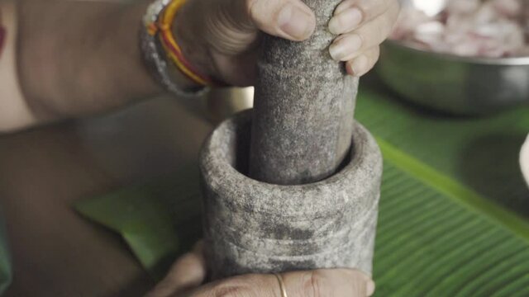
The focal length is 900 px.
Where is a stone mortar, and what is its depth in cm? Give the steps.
Pixel: (286, 209)
Opposite edges: (203, 203), (375, 216)
Apparent span = sqrt((375 - 203)^2 + (216 - 203)^2) = 172 px
Real span ≈ 9.2 cm
Distance from the camera = focal length * real span / apparent span = 900 * 9.2 / 172 = 48.1 cm
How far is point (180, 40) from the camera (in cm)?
62.6
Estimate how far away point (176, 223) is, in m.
0.611
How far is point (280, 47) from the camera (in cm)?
45.2
